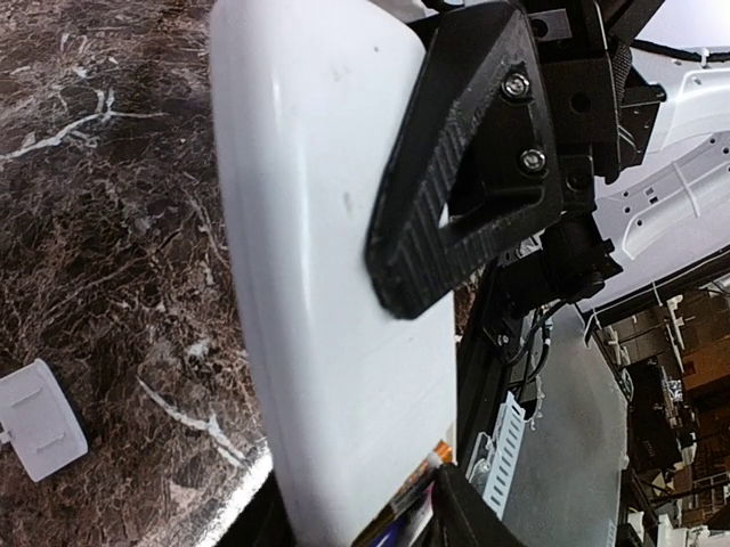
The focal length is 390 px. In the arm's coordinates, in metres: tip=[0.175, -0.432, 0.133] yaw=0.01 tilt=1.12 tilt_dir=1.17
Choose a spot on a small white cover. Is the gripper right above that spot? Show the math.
Small white cover: pixel (39, 424)
Spot straight below the gripper: (364, 482)
Offset right in the picture ≈ -0.091 m
Offset up in the picture ≈ 0.008 m
Picture right, in the arm's axes = (cos(yaw), sin(yaw)) = (cos(0.01), sin(0.01)) = (1.000, 0.010)
Picture up, in the arm's axes = (-sin(yaw), cos(yaw)) = (-0.010, 1.000)
Move = offset right × picture right + offset up × picture up = -0.091 × (1.000, 0.010) + 0.008 × (-0.010, 1.000) = (-0.091, 0.007) m
Target = tip + move = (0.175, -0.432) + (-0.091, 0.007) = (0.084, -0.425) m
Length of the move = √((-0.091)² + 0.007²) = 0.091 m
Lined up (within 0.02 m)? 0.091 ≥ 0.02, so no
